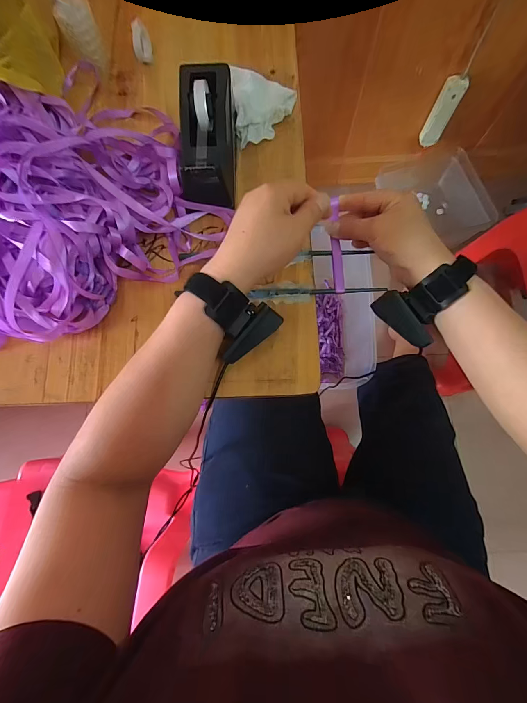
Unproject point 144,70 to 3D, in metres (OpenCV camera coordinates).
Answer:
(-0.169, -0.400, 0.452)

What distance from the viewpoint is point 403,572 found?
0.753 feet

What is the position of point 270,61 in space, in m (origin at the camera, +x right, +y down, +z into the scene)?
(0.010, -0.412, 0.451)

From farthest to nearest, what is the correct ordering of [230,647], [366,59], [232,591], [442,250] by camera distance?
[366,59] → [442,250] → [232,591] → [230,647]

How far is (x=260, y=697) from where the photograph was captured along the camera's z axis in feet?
0.561

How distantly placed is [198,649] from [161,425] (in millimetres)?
158

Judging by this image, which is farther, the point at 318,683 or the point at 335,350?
the point at 335,350

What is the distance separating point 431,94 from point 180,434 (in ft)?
3.825

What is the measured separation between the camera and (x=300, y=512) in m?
0.399

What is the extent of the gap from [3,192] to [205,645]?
442mm

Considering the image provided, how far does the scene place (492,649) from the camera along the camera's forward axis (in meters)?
0.174

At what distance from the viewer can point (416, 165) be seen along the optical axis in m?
1.122

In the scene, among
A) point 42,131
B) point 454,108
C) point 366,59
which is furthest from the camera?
point 454,108

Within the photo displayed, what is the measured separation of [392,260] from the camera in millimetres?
331

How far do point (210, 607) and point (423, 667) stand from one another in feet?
0.449

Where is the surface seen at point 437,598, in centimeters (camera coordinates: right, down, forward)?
(11.5, 16.3, 20.9)

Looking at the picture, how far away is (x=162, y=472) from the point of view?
759mm

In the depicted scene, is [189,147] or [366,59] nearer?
[189,147]

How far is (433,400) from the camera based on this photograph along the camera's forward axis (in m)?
0.658

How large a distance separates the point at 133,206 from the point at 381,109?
98.2cm

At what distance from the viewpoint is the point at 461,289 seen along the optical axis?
30.1 cm

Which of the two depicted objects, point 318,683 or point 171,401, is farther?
point 171,401

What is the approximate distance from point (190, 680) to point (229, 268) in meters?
0.277
